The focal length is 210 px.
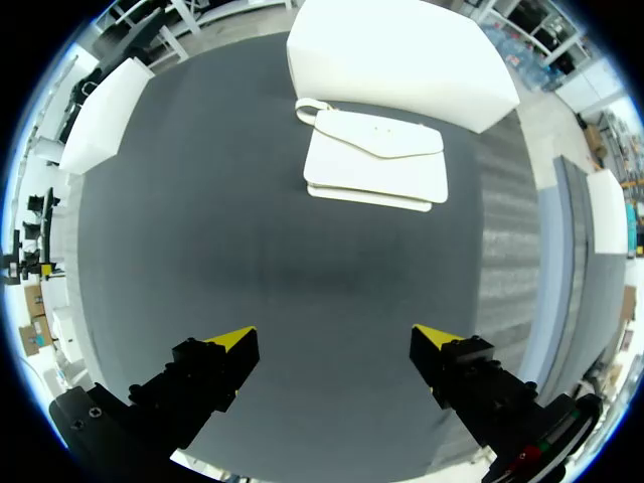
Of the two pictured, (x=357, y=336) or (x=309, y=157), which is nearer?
(x=309, y=157)

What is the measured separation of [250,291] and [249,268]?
37 mm

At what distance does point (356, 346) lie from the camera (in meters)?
0.319

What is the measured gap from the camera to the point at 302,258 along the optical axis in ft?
1.049

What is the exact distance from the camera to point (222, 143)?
0.321 metres

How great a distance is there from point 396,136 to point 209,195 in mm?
318

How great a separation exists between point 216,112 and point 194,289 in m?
0.352

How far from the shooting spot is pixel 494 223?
1.052ft

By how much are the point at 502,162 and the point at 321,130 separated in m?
0.386

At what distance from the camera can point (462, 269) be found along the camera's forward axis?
0.320 meters

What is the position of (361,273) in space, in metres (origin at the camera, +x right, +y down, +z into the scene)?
(0.043, 0.036, 0.320)

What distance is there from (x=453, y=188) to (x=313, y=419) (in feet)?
1.647

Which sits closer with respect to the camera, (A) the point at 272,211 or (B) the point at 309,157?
(B) the point at 309,157

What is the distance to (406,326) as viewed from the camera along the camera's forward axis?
0.319 metres

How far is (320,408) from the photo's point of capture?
0.317 metres

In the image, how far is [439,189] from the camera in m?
0.261

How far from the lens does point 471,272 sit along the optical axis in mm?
320

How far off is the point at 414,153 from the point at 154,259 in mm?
501

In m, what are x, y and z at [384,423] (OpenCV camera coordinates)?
(0.105, 0.351, 0.317)

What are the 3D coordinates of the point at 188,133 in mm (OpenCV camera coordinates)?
(-303, -244, 321)

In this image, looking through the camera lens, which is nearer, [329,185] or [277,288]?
[329,185]
